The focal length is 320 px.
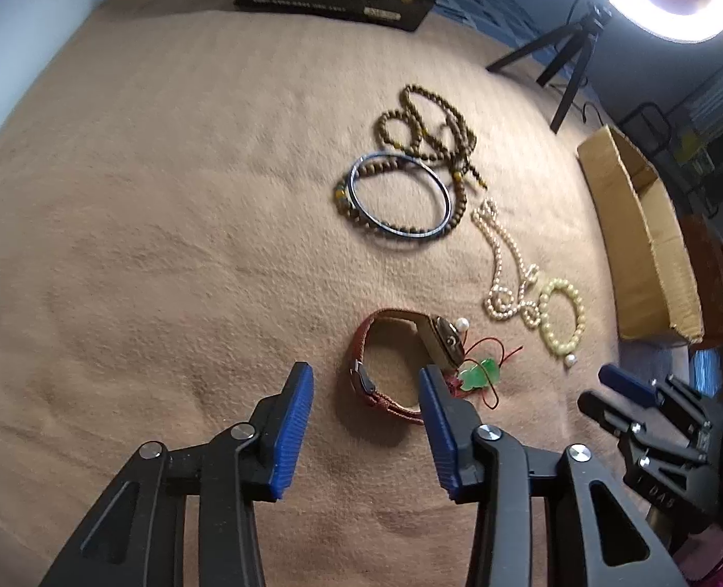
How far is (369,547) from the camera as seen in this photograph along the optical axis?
0.440ft

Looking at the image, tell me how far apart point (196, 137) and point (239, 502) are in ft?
0.690

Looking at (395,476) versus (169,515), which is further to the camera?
(395,476)

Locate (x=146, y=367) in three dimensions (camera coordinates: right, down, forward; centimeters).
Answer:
(-11.0, 3.8, 13.2)

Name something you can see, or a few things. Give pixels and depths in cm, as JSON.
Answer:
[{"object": "green pendant", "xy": [478, 376], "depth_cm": 17.6}, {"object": "watch", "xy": [403, 363], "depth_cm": 16.9}]

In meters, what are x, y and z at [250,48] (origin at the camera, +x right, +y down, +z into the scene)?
(-0.102, -0.225, 0.213)

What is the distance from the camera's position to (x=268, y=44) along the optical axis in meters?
0.220

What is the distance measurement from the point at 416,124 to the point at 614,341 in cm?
27.0

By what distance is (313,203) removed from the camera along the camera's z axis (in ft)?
0.598

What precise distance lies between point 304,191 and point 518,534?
18.9 cm

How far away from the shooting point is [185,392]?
0.443 ft

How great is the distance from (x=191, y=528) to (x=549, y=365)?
0.253 metres

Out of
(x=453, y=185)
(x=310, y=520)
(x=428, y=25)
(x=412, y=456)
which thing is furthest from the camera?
(x=428, y=25)

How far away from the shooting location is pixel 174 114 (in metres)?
0.173

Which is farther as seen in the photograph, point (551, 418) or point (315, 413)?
point (551, 418)

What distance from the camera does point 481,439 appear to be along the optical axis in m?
0.073

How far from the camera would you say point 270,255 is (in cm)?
16.6

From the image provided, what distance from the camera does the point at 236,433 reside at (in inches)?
2.95
